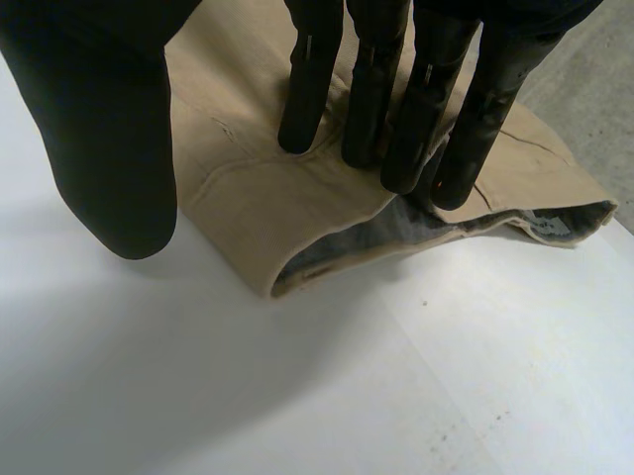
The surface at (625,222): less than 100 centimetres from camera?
yes

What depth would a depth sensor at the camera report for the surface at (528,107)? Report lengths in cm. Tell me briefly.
Estimated at 59.3 centimetres.

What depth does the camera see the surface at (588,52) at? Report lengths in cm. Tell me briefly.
53.2 centimetres from the camera.

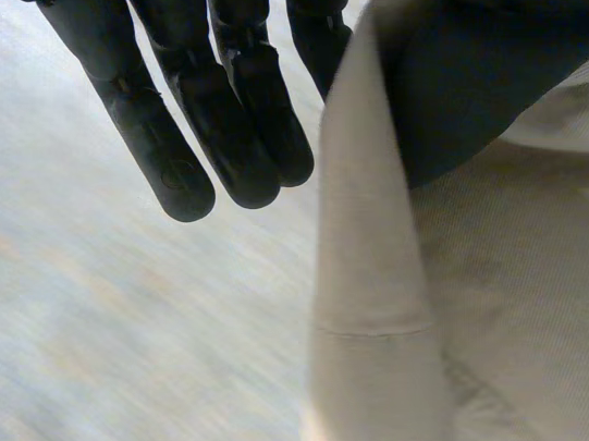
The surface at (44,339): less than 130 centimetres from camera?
yes

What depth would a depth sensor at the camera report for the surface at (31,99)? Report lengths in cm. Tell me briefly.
Estimated at 56.1 centimetres.

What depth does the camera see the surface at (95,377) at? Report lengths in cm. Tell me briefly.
54.7 centimetres from the camera.

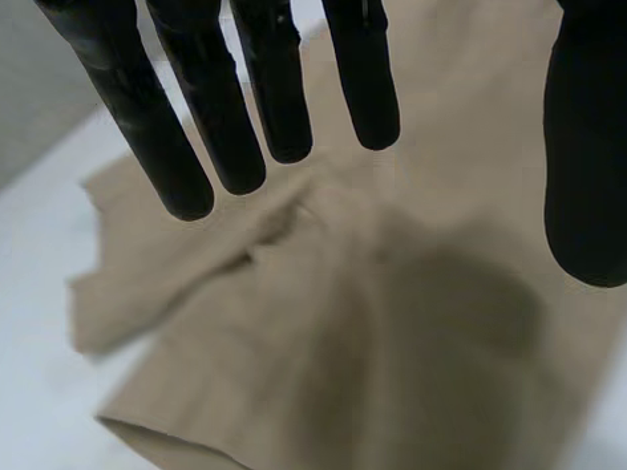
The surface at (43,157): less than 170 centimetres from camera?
yes

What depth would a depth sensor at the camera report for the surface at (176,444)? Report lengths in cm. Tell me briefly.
Estimated at 28.8 centimetres.

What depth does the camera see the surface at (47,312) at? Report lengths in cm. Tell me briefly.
47.7 centimetres from the camera.

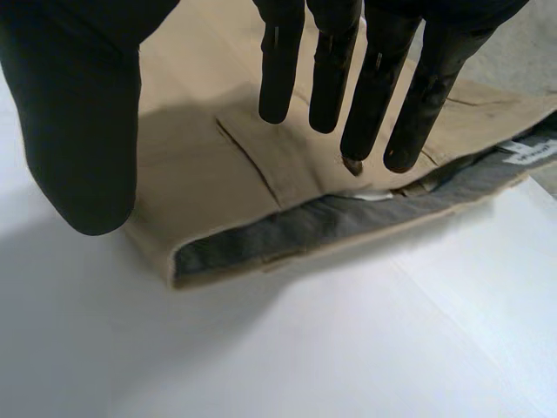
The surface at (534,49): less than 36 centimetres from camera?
no

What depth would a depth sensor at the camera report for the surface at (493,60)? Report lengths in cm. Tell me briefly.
Estimated at 57.3 centimetres.

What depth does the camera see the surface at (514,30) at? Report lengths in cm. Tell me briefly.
54.5 centimetres from the camera.

